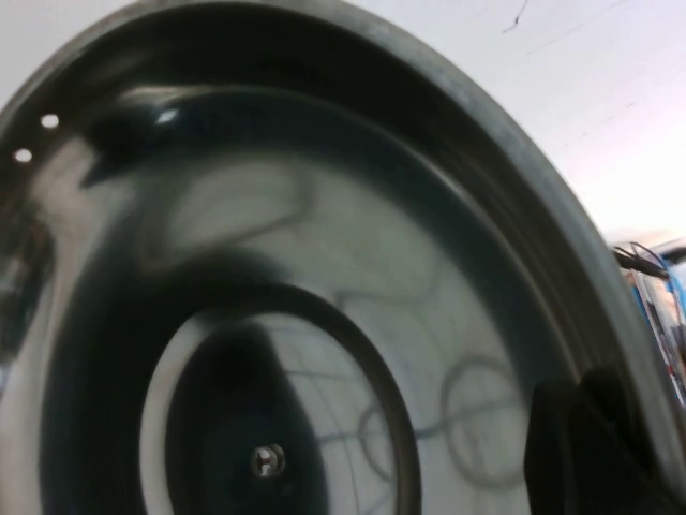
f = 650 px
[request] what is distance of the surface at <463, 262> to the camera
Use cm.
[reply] 14.9
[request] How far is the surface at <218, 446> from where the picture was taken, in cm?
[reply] 19.5
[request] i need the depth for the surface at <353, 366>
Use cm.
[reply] 18.1
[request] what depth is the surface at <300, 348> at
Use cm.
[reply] 18.7
